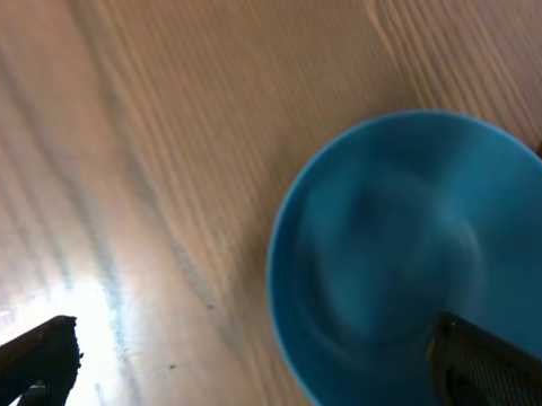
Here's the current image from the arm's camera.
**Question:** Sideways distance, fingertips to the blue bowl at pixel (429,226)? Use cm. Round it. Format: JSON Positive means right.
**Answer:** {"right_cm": 12}

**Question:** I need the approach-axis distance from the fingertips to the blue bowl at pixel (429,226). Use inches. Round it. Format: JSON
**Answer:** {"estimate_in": 6}

